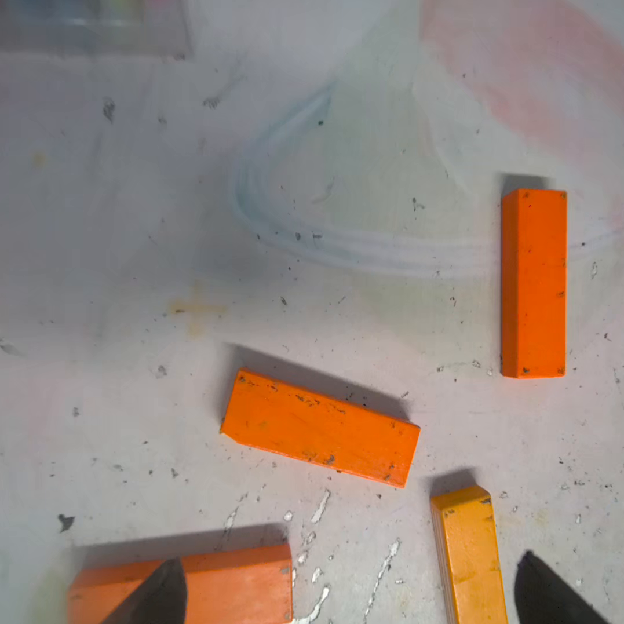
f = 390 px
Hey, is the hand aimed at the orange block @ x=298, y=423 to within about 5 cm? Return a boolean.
true
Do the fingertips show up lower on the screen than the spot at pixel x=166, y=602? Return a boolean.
false
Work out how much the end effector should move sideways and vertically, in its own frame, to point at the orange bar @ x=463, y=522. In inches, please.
right by 2.2 in, then down by 3.0 in
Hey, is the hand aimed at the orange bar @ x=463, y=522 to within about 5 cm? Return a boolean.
false
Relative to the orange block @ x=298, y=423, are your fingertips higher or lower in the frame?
lower
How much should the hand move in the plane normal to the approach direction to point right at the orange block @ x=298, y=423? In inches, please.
left by 0.9 in, then down by 0.9 in
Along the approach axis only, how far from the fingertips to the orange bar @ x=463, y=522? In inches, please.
2.9 in
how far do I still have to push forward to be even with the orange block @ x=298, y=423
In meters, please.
0.077 m
